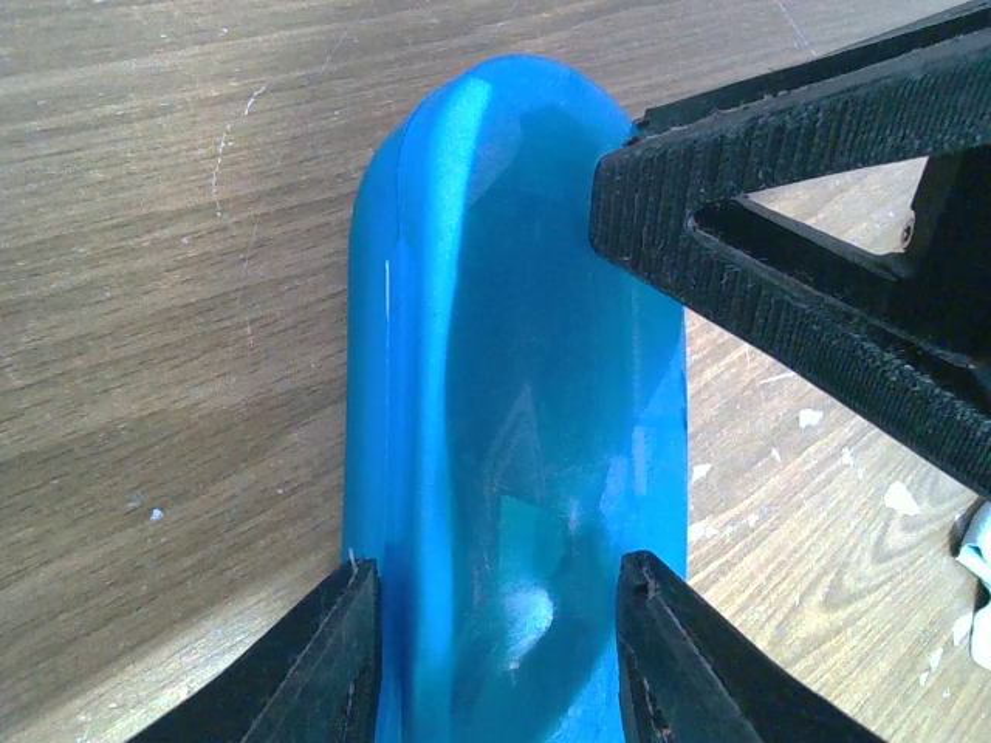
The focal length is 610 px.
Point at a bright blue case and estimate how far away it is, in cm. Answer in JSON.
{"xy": [517, 417], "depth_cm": 9.6}
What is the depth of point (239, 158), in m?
0.108
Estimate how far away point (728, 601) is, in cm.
17.0
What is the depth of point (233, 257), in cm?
10.8
